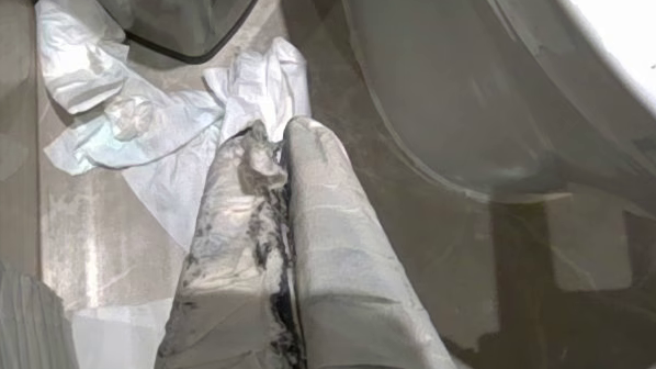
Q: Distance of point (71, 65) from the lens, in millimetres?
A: about 673 millimetres
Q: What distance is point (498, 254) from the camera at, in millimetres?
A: about 718 millimetres
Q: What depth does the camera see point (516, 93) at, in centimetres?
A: about 44.2 centimetres
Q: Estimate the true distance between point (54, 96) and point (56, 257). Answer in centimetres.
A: about 15.7 centimetres
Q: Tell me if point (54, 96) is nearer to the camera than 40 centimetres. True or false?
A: false
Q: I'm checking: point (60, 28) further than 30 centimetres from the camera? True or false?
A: true
